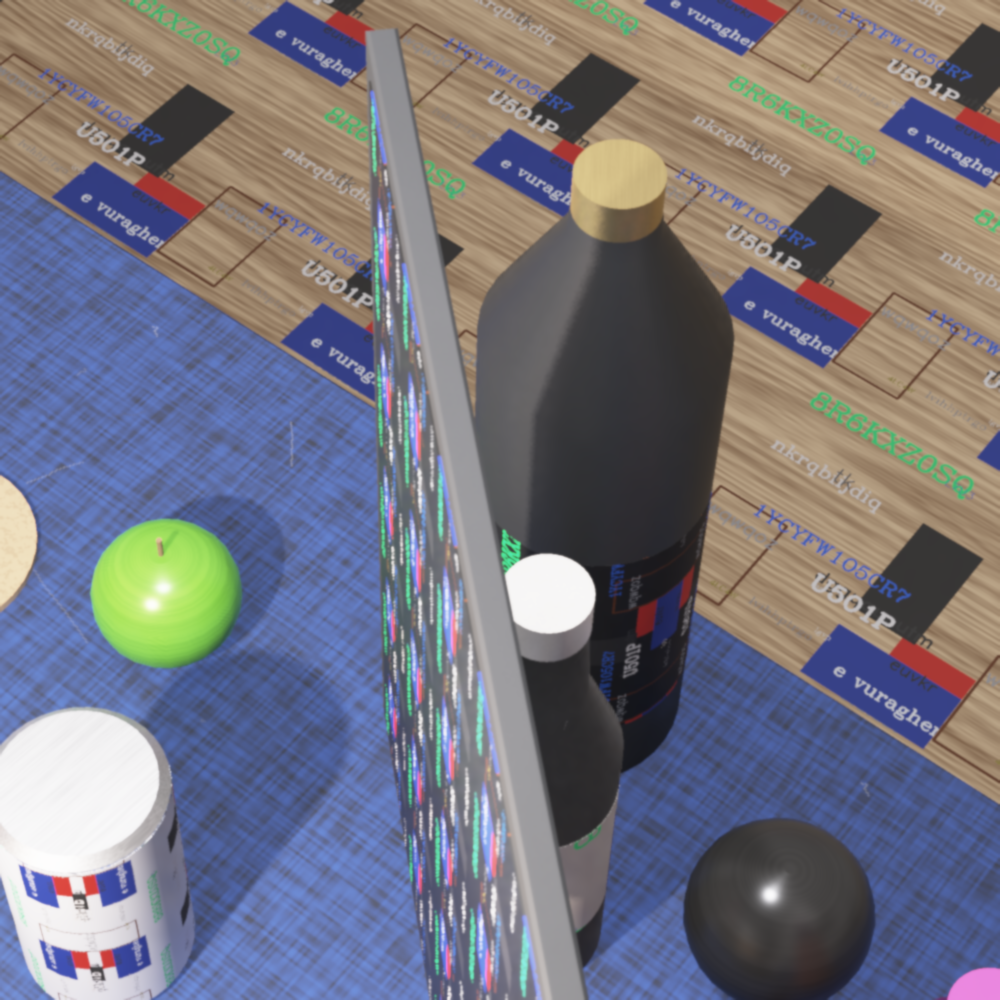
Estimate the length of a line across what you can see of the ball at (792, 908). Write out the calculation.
Real span ≈ 7.1 cm
Edges: (683, 908), (874, 908)
Apparent span = 874 − 683 = 191 px
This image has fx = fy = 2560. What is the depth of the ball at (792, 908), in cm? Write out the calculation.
Depth = focal length × real span / apparent span = 2560 × 7.1 / 191 = 95.2 cm
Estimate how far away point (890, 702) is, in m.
2.073
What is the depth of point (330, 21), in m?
2.516
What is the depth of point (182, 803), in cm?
102.7
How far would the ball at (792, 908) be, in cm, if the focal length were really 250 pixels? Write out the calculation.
Depth = focal length × real span / apparent span = 250 × 7.1 / 191 = 9.3 cm
